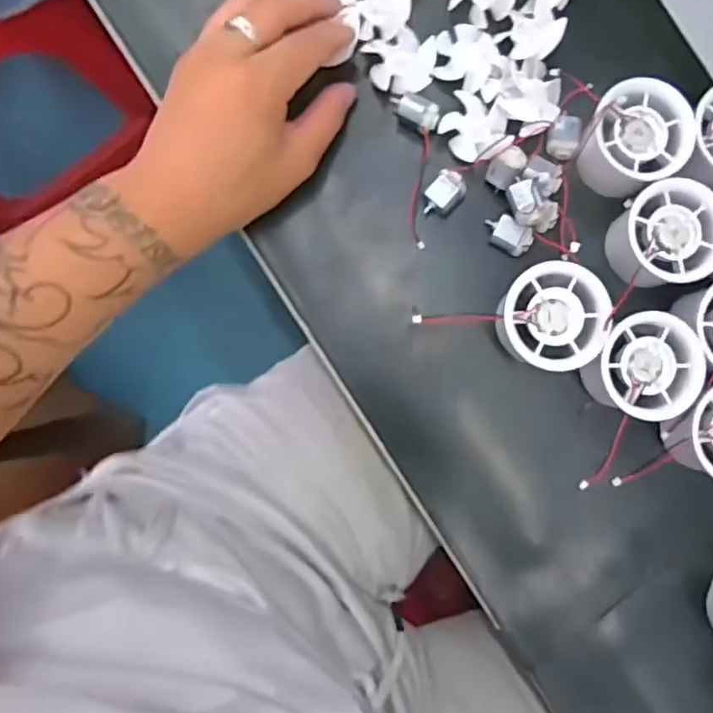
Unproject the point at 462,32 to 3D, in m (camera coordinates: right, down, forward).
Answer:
(0.064, -0.194, 0.365)

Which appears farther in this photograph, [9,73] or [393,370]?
[9,73]

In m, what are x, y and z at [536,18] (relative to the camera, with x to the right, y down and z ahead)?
(0.109, -0.206, 0.362)

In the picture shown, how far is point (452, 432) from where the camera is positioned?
0.379 m

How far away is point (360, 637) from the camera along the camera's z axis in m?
0.442

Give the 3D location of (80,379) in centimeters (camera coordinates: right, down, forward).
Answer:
(-38.2, 2.7, 102.1)

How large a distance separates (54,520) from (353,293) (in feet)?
0.826

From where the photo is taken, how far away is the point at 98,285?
337mm

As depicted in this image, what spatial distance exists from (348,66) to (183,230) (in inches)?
5.79

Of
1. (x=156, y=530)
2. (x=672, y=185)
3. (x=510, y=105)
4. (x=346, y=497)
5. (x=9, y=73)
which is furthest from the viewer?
(x=9, y=73)

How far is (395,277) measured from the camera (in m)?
0.388

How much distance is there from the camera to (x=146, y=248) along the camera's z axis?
1.117 feet

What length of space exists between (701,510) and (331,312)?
25.1 cm

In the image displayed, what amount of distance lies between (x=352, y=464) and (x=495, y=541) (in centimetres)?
16.9

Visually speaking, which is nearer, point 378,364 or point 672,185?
point 672,185

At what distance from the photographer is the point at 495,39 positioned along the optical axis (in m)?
0.361

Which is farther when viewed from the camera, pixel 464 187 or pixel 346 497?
pixel 346 497

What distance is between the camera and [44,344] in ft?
1.098

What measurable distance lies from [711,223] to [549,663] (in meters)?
0.269

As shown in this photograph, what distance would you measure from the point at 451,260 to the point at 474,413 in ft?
0.305

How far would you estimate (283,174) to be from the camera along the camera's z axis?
350 mm

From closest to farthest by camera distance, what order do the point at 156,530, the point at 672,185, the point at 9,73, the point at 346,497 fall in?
1. the point at 672,185
2. the point at 156,530
3. the point at 346,497
4. the point at 9,73

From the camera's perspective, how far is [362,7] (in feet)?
1.206
